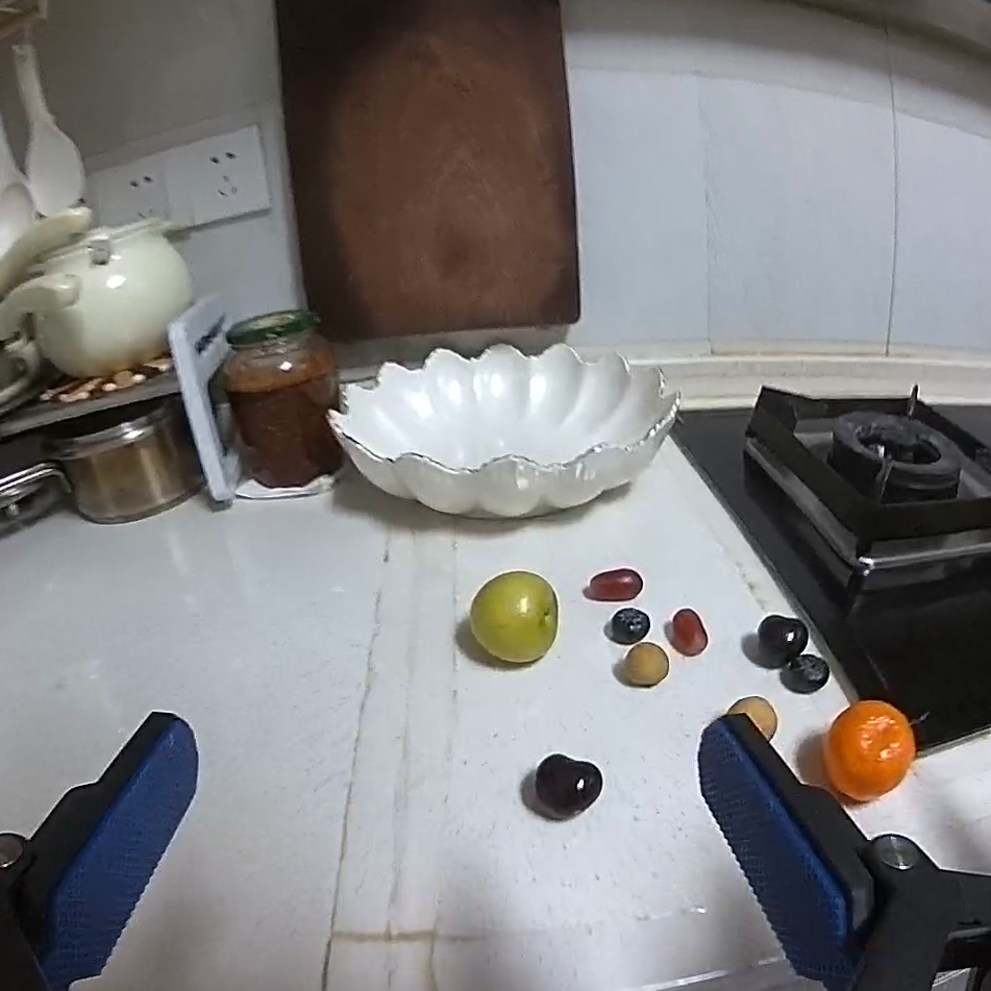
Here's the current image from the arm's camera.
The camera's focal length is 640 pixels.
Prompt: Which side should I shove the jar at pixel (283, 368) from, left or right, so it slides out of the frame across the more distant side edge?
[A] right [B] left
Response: B

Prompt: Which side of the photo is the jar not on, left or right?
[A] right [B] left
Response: A

